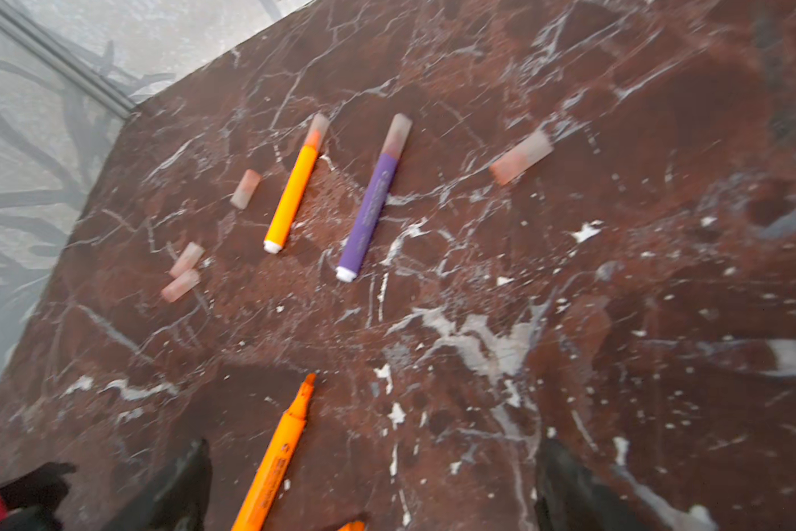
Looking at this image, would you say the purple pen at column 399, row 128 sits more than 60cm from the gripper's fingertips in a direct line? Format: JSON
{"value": false}

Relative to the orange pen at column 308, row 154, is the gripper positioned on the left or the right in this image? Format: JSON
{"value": "right"}

